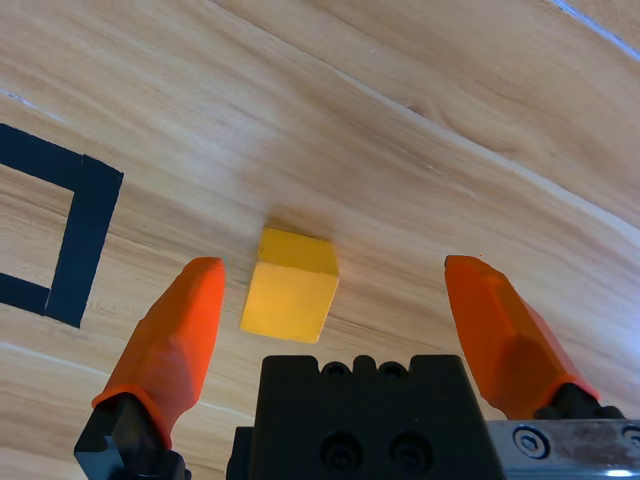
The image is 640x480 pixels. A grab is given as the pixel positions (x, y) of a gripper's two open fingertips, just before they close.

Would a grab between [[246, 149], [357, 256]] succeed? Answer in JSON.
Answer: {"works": false, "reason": "slips"}

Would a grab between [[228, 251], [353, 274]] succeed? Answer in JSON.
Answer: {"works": true}

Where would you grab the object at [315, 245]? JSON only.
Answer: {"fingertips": [[231, 260], [344, 284]]}

